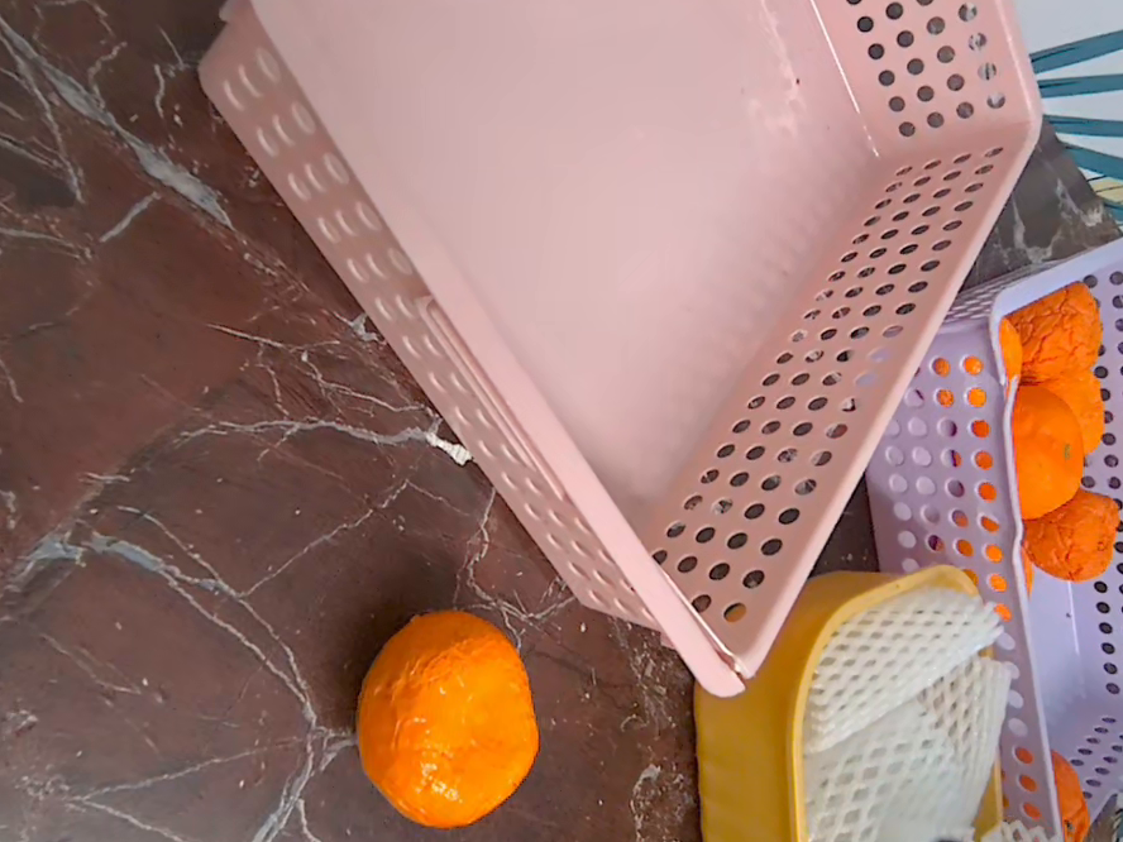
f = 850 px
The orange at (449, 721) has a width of 2.3 inches.
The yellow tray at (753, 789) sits 13.8 inches from the camera.
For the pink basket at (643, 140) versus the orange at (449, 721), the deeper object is the pink basket.
